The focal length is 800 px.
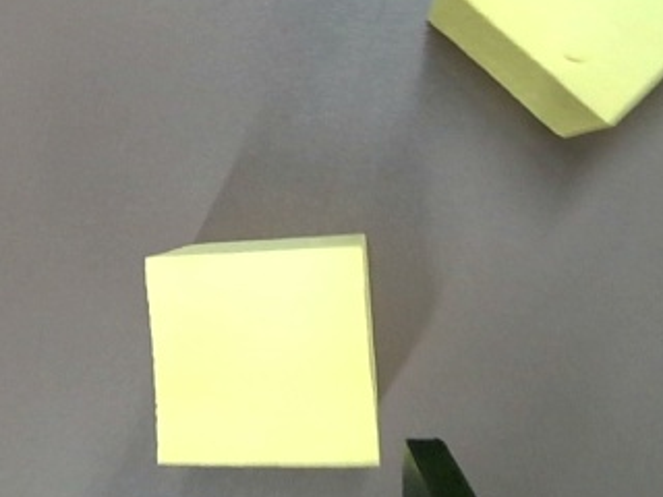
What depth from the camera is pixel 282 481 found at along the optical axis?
0.29m

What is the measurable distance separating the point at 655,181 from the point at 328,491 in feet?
0.50

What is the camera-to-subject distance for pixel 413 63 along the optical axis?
0.909ft

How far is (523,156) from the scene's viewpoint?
277 millimetres

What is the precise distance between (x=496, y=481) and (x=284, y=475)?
71 mm

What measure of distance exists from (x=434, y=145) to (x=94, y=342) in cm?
14.1

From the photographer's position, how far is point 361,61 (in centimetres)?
27.8

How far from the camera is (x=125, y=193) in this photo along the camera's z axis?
0.29m

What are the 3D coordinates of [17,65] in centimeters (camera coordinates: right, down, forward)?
(-11.8, -6.9, 28.4)

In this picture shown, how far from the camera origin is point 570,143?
0.28 meters

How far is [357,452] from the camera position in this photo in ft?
0.71

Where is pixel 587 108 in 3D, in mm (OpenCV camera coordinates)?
(68, -38, 222)

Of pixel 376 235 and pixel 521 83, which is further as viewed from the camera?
pixel 376 235

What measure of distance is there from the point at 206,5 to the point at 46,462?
17.9cm

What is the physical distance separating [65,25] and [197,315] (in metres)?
0.14

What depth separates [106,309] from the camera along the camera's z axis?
290 mm

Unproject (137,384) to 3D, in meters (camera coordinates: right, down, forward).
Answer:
(-0.071, 0.049, 0.291)

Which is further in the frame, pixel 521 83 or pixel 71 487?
pixel 71 487

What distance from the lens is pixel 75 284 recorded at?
290 millimetres

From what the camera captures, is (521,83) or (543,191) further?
(543,191)

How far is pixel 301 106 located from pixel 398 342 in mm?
88
